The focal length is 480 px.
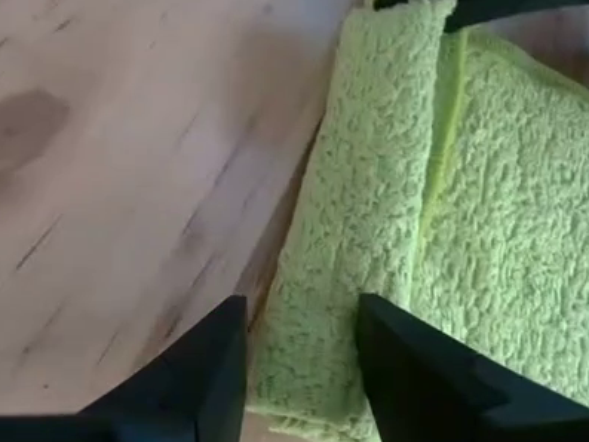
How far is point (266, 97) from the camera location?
0.143 metres

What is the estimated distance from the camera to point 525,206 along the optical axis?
6.17 inches

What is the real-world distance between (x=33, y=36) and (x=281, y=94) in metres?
0.069

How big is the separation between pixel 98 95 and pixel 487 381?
0.363 feet

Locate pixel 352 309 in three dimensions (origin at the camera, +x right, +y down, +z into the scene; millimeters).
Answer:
(13, 21, 114)

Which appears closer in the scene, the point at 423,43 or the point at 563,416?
the point at 563,416

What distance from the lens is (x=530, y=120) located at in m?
0.167

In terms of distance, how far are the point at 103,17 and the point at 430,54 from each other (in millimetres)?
93

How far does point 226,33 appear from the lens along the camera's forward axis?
145 mm

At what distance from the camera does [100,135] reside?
12.1 centimetres

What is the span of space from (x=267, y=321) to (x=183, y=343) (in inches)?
1.47

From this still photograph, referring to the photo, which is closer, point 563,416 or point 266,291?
point 563,416

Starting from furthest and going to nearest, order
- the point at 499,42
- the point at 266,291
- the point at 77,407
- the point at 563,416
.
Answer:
the point at 499,42 > the point at 266,291 > the point at 77,407 > the point at 563,416

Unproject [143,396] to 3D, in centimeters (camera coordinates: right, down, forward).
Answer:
(-2.0, 2.3, 6.1)

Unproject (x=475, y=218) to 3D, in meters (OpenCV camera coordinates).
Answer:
(0.054, -0.001, 0.148)

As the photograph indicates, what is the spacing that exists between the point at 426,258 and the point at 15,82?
11.9cm

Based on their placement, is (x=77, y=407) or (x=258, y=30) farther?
(x=258, y=30)

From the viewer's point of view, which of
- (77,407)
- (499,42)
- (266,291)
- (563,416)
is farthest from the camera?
(499,42)

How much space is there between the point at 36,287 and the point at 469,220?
11.9 cm

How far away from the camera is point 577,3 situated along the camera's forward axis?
0.153m

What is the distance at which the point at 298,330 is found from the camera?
111mm

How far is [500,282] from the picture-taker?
5.76 inches

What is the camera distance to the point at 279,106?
14.4cm
